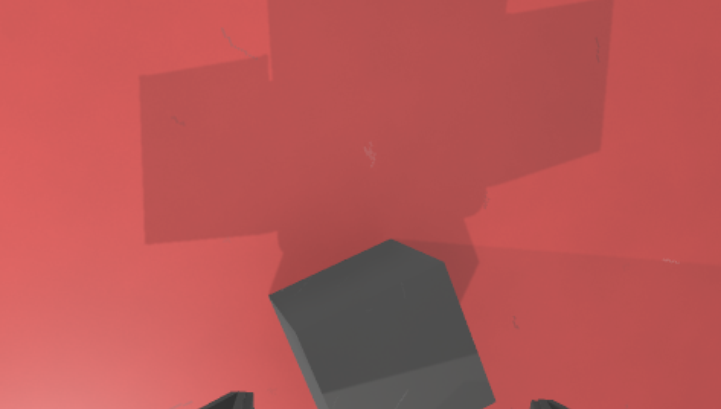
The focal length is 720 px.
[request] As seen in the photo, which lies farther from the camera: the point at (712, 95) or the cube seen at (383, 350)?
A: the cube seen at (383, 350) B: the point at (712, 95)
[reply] B: the point at (712, 95)
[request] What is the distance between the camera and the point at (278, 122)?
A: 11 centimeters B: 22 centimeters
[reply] B: 22 centimeters
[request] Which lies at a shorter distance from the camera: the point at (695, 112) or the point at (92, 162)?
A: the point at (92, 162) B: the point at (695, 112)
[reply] A: the point at (92, 162)
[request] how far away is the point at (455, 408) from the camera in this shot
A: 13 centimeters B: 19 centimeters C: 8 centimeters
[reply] B: 19 centimeters
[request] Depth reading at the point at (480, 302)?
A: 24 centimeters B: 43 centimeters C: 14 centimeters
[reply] A: 24 centimeters
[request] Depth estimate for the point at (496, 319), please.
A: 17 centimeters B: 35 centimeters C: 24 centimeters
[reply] C: 24 centimeters
